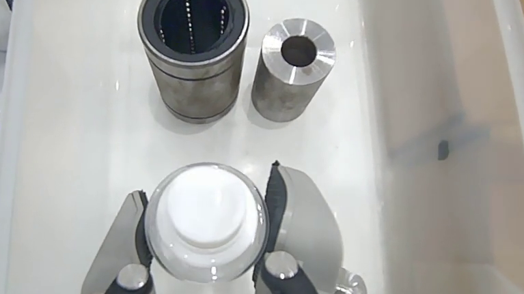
The steel bushing — how long is it? Give it in millimeters. 59
Ignore everything else; how wide is the steel bushing? Give it in millimeters. 35
Estimate the distance from the camera to the steel bushing. Give it in millimeters. 164
